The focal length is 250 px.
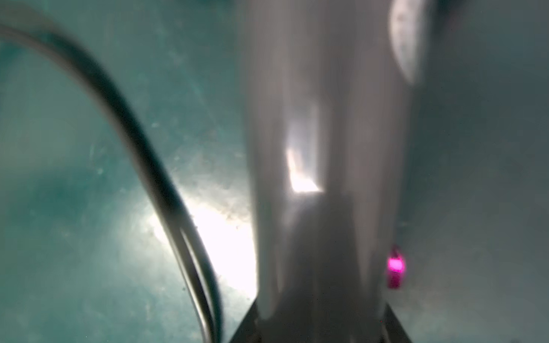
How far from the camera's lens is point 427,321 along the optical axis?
9.5cm

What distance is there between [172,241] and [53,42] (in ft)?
0.252

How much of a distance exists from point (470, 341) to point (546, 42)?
10.5 cm

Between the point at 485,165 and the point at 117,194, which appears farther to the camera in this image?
the point at 117,194

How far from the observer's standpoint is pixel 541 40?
63 mm

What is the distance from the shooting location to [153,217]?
0.110 meters

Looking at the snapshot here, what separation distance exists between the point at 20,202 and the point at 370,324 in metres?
0.143

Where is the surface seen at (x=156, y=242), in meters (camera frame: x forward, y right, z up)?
(0.113, -0.046, -0.026)

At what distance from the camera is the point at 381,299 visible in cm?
8.1

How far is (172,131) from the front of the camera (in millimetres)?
99

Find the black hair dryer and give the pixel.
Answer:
[320,93]

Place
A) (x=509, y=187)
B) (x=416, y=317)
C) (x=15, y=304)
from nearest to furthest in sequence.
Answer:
(x=509, y=187) < (x=416, y=317) < (x=15, y=304)

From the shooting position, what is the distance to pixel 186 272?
10.8 centimetres

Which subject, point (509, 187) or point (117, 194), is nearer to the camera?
point (509, 187)

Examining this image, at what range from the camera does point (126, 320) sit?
129mm

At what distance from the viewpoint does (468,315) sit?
9.1cm

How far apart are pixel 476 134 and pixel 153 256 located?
0.130m

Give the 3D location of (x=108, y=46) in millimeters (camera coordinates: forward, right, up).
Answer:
(95, -56, 41)
